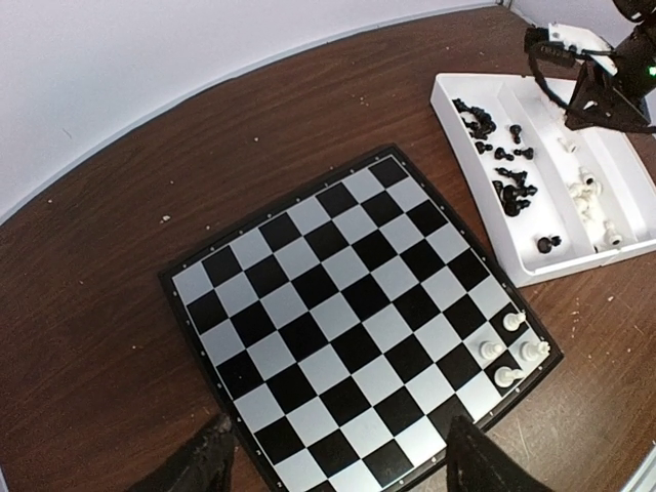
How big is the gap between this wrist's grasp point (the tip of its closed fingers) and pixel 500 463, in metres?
0.047

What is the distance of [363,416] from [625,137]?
0.491m

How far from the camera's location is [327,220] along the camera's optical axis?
0.324 metres

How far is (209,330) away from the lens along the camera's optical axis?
0.934 ft

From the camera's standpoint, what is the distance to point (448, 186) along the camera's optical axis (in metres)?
0.358

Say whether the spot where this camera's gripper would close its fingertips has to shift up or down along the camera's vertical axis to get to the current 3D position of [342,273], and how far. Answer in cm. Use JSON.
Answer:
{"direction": "up", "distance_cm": 3.8}

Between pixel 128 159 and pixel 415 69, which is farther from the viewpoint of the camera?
pixel 415 69

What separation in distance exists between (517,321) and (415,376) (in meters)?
0.105

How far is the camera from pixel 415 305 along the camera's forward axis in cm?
29.2

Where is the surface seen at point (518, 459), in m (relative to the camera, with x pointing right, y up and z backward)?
(0.165, -0.186, -0.250)

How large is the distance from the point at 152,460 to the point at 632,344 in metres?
0.515

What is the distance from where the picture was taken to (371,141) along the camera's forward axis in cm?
38.2

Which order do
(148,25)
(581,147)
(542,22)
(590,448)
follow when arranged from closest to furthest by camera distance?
(590,448) → (148,25) → (581,147) → (542,22)

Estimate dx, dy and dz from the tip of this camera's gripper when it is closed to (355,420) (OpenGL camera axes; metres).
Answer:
(0.013, -0.078, -0.162)

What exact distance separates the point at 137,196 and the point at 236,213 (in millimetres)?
135

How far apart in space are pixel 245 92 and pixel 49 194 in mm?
318

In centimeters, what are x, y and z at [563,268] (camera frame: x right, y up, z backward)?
(21.3, -1.1, -28.0)

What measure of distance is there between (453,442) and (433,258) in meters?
0.234

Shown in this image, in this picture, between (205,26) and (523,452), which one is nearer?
(523,452)

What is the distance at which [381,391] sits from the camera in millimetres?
264

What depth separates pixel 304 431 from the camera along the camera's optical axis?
0.252 meters

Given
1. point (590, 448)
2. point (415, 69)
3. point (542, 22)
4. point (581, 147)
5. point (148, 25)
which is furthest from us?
point (542, 22)

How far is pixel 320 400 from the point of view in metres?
0.262

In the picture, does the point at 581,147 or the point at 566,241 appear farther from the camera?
the point at 581,147

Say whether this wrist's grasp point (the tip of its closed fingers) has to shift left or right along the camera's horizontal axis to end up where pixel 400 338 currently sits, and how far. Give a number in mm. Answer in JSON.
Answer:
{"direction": "right", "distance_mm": 51}

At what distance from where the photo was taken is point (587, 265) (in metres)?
0.297

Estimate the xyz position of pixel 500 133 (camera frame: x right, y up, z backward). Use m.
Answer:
(0.206, 0.155, -0.386)
